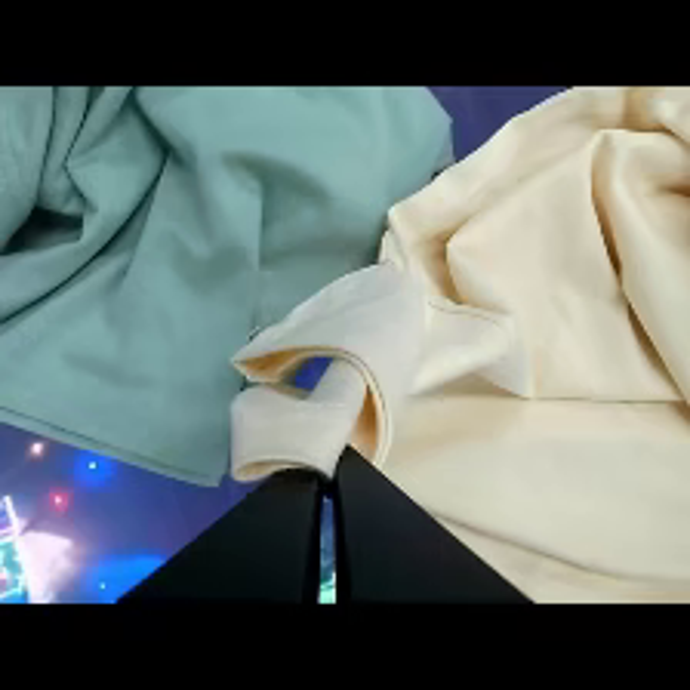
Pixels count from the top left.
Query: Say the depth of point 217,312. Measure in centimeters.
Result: 36.5cm.
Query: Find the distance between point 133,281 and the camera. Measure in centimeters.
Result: 36.8cm.
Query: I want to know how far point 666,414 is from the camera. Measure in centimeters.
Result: 38.6cm.
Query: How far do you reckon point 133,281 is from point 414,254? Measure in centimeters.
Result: 14.0cm.
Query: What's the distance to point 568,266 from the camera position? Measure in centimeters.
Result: 37.3cm.
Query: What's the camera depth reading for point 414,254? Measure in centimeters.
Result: 36.9cm.
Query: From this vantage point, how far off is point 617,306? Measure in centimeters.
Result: 37.6cm.
